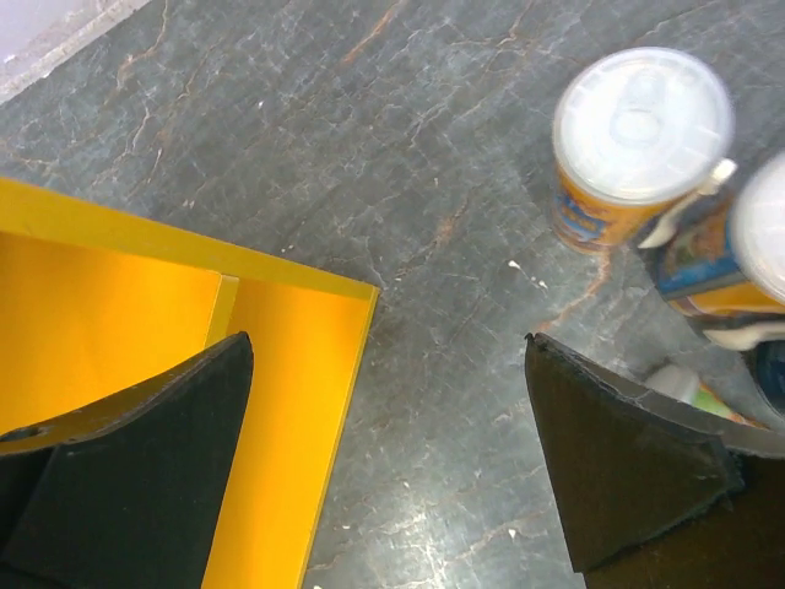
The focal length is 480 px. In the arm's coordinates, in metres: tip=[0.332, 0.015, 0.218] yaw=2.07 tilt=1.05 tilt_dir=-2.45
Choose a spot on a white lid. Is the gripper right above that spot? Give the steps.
White lid: pixel (644, 119)
Where the gripper would land: (475, 354)
Offset right in the picture ≈ 0.090 m
Offset up in the picture ≈ 0.094 m
Picture right, in the arm's axes = (cos(yaw), sin(yaw)) = (cos(2.07), sin(2.07)) = (-0.479, 0.878)
Picture up, in the arm's axes = (-sin(yaw), cos(yaw)) = (-0.878, -0.479)
Move = offset right × picture right + offset up × picture up = 0.090 × (-0.479, 0.878) + 0.094 × (-0.878, -0.479) = (-0.126, 0.034) m
Goal = tip + move = (0.332, 0.015) + (-0.126, 0.034) = (0.206, 0.049) m
Length of the move = √((-0.126)² + 0.034²) = 0.131 m
Lined up (within 0.02 m)? 0.131 ≥ 0.02, so no
